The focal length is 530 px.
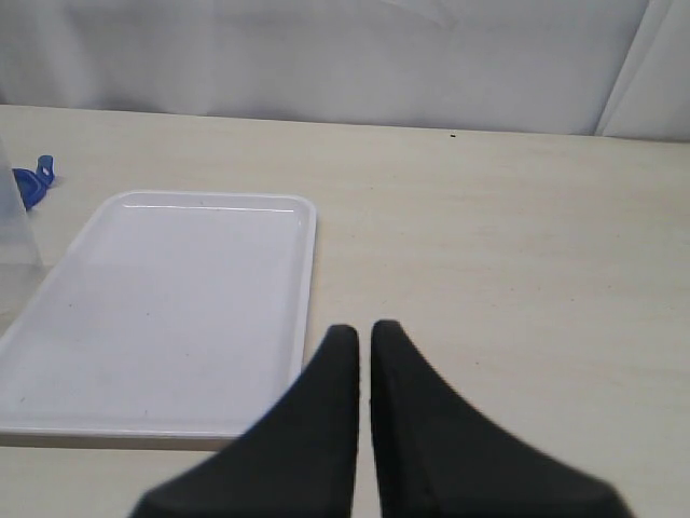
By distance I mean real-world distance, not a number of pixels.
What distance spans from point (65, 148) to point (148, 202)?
187mm

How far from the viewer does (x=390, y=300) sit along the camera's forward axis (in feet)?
1.367

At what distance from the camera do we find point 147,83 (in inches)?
27.69

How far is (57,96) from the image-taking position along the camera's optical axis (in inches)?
28.71

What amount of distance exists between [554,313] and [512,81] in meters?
0.341

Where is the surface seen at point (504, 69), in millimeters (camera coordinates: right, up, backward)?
(190, 199, -634)

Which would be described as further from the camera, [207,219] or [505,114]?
[505,114]

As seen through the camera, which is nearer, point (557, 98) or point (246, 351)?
point (246, 351)

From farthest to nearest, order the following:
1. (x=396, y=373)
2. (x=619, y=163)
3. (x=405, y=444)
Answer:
1. (x=619, y=163)
2. (x=396, y=373)
3. (x=405, y=444)

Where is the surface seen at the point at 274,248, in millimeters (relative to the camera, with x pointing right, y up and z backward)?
(-61, -10, -468)

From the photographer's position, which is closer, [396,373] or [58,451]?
[396,373]

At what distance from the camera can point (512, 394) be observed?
34.6 centimetres

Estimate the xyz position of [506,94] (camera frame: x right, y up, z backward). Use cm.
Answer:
(19.9, 17.5, -65.3)

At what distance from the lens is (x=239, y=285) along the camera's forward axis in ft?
1.401

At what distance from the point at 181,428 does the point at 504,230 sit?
0.330m

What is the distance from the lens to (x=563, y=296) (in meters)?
0.426

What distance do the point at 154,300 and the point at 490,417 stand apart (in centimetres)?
25.7

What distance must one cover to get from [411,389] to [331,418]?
0.015 metres

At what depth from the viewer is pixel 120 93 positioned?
2.351ft

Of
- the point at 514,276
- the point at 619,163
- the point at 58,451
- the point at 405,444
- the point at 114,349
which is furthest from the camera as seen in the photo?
the point at 619,163

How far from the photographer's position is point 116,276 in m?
0.434

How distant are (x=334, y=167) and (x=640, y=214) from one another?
31.6 cm

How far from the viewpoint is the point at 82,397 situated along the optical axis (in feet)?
1.104
